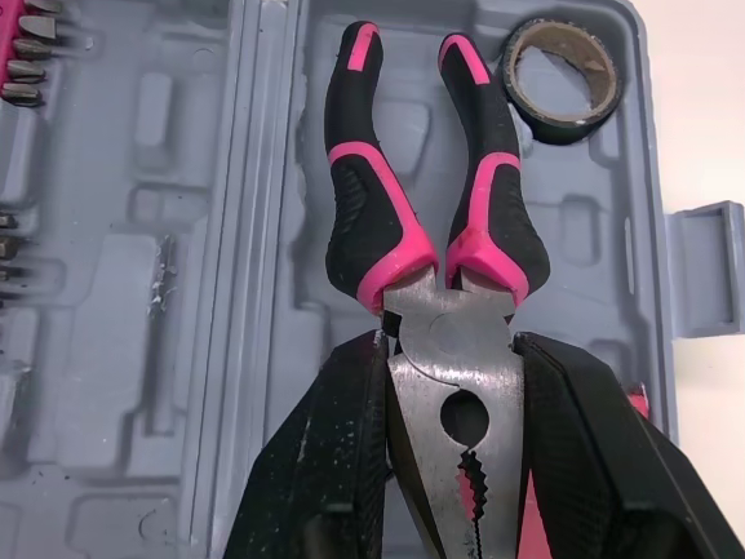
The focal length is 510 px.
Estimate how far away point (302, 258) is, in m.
0.148
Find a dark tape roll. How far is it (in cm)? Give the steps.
Pixel: (570, 41)
Edges: (523, 23), (594, 129)
Span in the image = √((594 − 523)² + (129 − 23)²) = 128 px
Real span ≈ 4.3 cm
Depth = focal length × real span ÷ span in the image = 510 × 4.3 ÷ 128 = 17.1 cm
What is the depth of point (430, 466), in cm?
8.3
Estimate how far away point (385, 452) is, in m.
0.079
